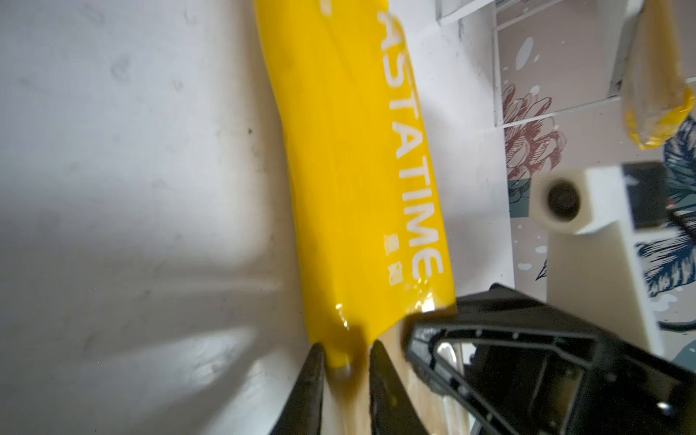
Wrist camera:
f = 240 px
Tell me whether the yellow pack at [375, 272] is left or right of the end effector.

Right

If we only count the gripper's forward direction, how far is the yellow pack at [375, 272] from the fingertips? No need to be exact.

2 cm

